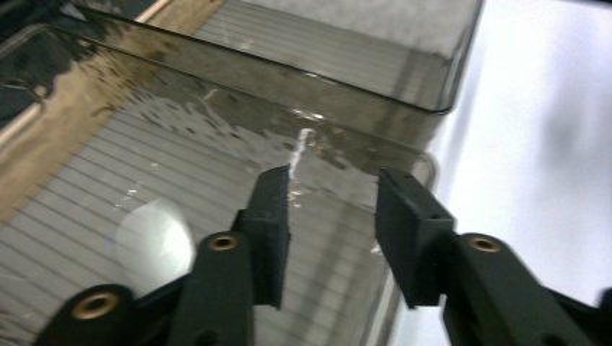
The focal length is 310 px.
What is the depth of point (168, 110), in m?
0.223
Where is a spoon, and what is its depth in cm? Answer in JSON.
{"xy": [155, 235], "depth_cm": 20.5}
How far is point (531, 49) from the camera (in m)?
0.292
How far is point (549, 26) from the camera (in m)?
0.308
